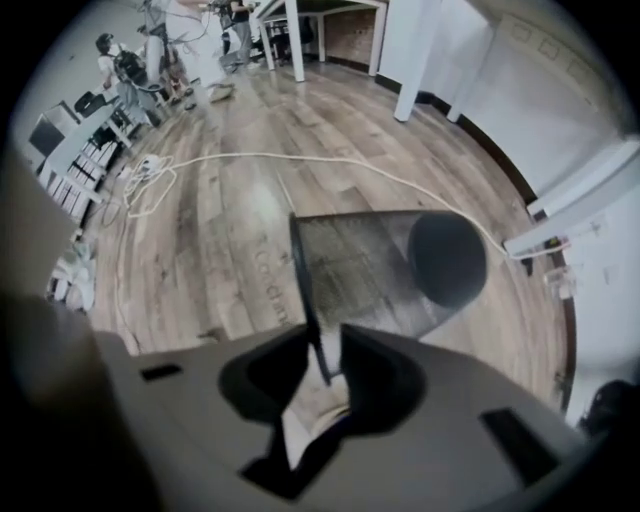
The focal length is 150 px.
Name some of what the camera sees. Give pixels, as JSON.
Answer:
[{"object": "tipped wastebasket", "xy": [372, 263]}]

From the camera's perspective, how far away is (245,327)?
0.300 meters

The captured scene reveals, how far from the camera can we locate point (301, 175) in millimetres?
431

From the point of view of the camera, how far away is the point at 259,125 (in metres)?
0.553

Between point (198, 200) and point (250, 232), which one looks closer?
point (250, 232)

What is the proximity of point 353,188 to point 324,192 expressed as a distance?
0.086m

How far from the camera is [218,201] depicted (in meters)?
0.411

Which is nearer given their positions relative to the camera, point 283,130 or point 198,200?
point 198,200

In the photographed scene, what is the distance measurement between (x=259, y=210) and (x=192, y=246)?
0.771ft

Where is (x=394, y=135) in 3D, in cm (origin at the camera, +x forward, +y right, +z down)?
(50.7, 30.5, -49.7)

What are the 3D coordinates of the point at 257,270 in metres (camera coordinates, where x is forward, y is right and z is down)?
(0.341, -0.157, 0.044)

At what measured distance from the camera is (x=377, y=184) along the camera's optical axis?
0.416m

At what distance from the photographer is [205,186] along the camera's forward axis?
43.8 cm

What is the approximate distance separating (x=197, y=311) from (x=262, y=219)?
11.87 inches

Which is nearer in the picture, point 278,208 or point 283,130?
point 278,208

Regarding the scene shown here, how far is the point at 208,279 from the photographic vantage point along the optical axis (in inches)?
13.15

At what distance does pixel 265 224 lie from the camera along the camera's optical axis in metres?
0.379

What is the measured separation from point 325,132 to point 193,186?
0.561 meters
